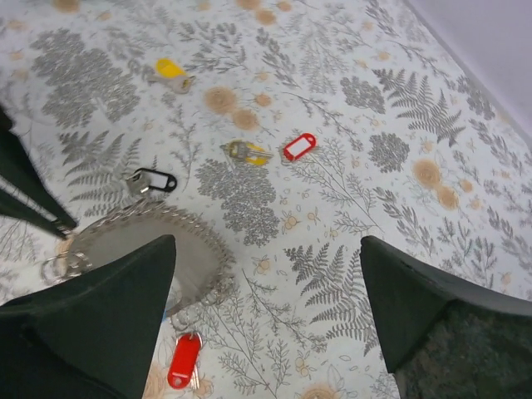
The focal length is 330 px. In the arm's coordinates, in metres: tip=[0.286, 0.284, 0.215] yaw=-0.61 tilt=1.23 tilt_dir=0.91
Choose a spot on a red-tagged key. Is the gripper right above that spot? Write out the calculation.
Red-tagged key: pixel (189, 344)
Going straight down, the gripper lands at: (238, 288)
Error right in the image ≈ -0.046 m
Error up in the image ≈ -0.055 m
Image right, in the arm's axes = (cos(yaw), sin(yaw)) = (cos(-0.61), sin(-0.61)) = (0.820, -0.573)
Image up, in the arm's axes = (-sin(yaw), cos(yaw)) = (0.573, 0.820)
Move = error right × image right + error up × image up = -0.046 × (0.820, -0.573) + (-0.055) × (0.573, 0.820) = (-0.069, -0.019) m
Target = tip + move = (0.286, 0.284) + (-0.069, -0.019) = (0.217, 0.265) m
Distance to move = √((-0.069)² + (-0.019)²) = 0.072 m
Lined up (within 0.02 m)? 0.072 ≥ 0.02, so no
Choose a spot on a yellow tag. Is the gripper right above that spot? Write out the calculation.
Yellow tag: pixel (165, 66)
Going straight down, the gripper lands at: (238, 288)
Error right in the image ≈ -0.103 m
Error up in the image ≈ 0.268 m
Image right, in the arm's axes = (cos(yaw), sin(yaw)) = (cos(-0.61), sin(-0.61)) = (0.820, -0.573)
Image up, in the arm's axes = (-sin(yaw), cos(yaw)) = (0.573, 0.820)
Move = error right × image right + error up × image up = -0.103 × (0.820, -0.573) + 0.268 × (0.573, 0.820) = (0.069, 0.279) m
Target = tip + move = (0.286, 0.284) + (0.069, 0.279) = (0.355, 0.563) m
Distance to move = √(0.069² + 0.279²) = 0.287 m
Lined up (within 0.02 m)? 0.287 ≥ 0.02, so no
